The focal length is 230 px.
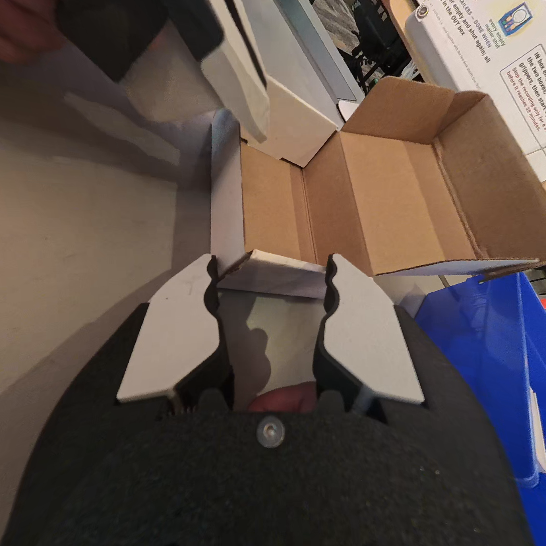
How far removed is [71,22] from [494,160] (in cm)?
27.9

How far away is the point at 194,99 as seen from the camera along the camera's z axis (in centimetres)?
11.1

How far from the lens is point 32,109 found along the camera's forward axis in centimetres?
12.4

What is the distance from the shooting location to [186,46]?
0.095 m

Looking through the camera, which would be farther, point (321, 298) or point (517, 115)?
point (517, 115)

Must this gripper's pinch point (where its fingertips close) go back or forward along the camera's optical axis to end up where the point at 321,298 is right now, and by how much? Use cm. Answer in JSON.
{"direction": "forward", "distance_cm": 5.8}

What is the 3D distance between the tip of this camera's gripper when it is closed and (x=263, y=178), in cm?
10.6

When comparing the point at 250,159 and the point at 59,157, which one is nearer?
the point at 59,157

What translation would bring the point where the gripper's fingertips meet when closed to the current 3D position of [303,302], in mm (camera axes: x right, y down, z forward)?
(27, 35, 51)

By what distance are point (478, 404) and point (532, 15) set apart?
16.98 inches

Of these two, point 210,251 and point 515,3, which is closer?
point 210,251

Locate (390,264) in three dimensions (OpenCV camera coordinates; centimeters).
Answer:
(8.9, -0.7, 17.3)

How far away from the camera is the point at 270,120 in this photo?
7.78 inches

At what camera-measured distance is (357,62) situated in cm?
230.0

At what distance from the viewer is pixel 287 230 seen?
208 mm

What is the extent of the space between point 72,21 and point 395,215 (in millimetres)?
213

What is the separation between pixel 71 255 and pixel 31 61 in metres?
0.120

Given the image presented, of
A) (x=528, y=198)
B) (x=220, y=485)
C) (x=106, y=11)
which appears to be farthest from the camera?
(x=528, y=198)

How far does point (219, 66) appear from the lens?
9.5cm

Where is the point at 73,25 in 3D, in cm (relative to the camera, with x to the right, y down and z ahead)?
(-7.9, -9.7, 9.0)

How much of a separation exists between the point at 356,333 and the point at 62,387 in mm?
122

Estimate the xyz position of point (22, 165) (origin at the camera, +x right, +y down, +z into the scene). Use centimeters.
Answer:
(-12.4, -5.3, 11.3)

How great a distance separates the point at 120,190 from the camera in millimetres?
137

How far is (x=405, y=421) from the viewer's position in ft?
0.179

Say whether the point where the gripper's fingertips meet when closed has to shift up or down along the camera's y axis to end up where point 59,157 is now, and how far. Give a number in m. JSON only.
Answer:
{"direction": "up", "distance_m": 0.053}

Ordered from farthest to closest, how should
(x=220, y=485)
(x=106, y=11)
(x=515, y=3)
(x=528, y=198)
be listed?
(x=515, y=3)
(x=528, y=198)
(x=106, y=11)
(x=220, y=485)

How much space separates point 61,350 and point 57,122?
12.5 cm
